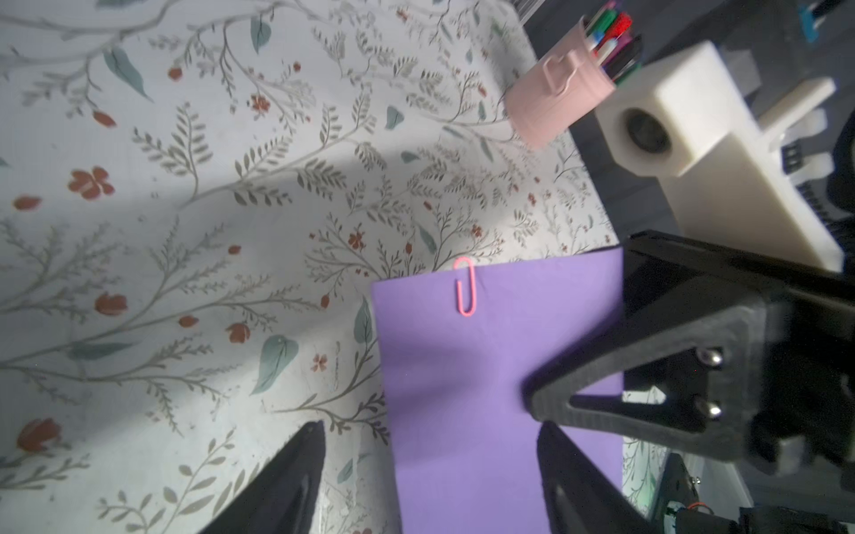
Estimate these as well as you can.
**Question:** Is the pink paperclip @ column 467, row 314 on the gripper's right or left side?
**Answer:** Right.

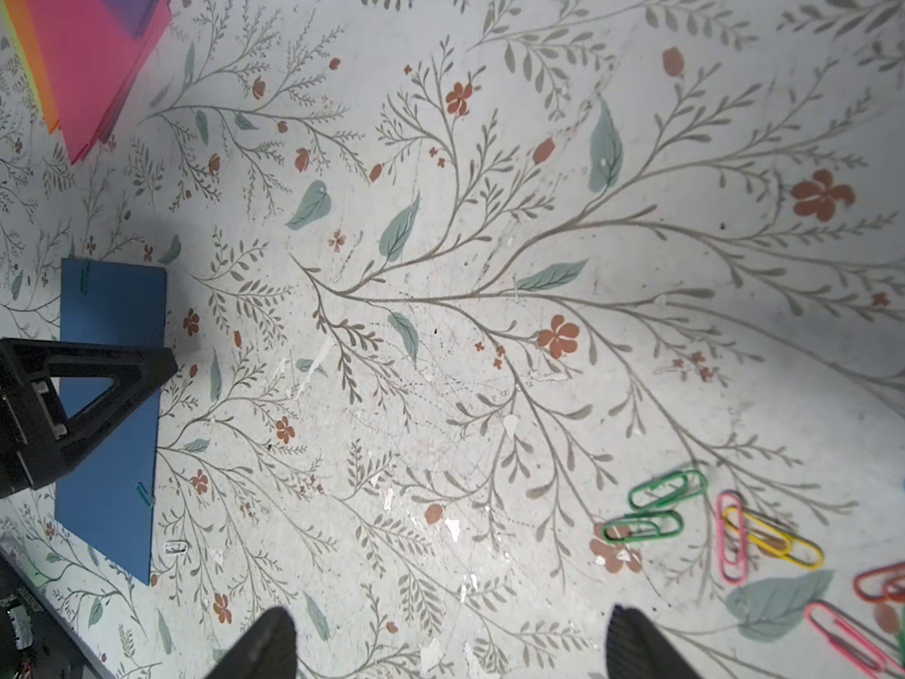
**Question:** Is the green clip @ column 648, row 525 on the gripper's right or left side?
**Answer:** Right.

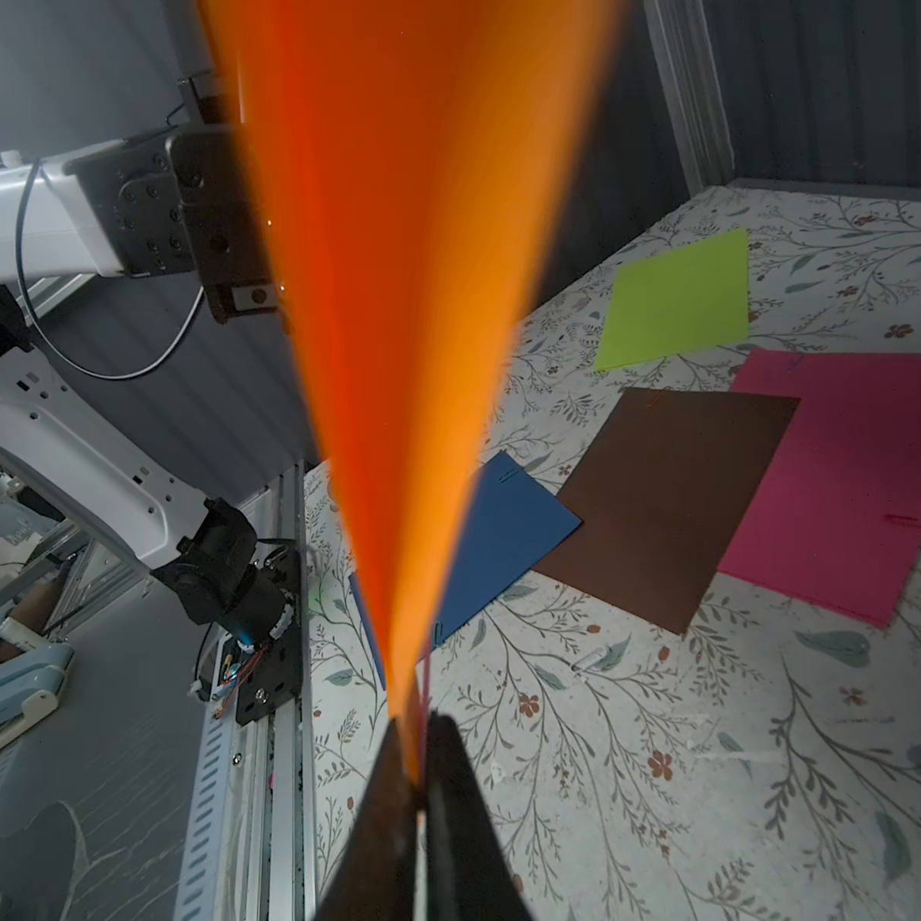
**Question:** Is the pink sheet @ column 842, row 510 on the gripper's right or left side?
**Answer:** Right.

